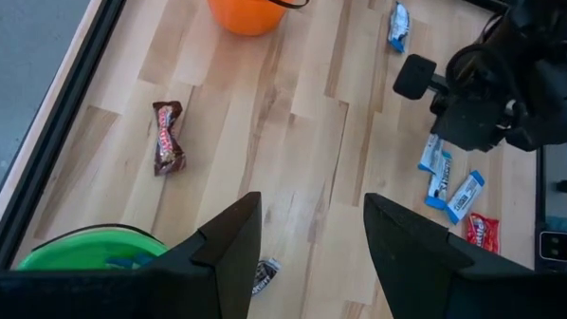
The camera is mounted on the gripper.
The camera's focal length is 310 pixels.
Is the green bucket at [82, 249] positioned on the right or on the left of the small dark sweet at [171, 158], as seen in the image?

left

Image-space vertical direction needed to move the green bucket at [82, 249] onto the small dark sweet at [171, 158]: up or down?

up

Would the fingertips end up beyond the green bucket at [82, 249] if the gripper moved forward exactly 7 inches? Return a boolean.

True

